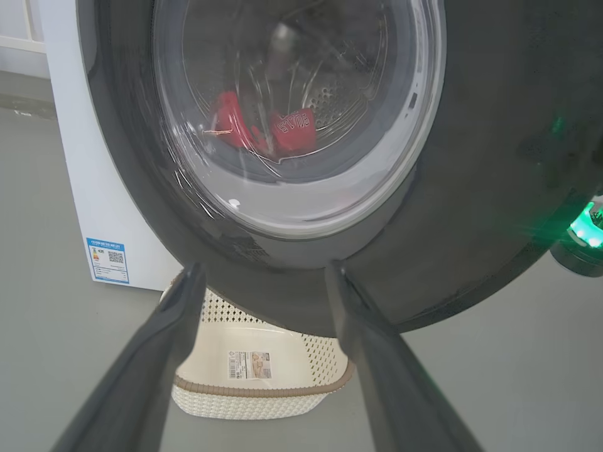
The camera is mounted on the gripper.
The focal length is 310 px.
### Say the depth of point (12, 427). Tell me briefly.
34.4cm, roughly.

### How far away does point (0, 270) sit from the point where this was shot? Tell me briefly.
It's about 50.4cm away.

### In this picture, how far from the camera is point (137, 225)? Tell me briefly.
Estimated at 49.2cm.

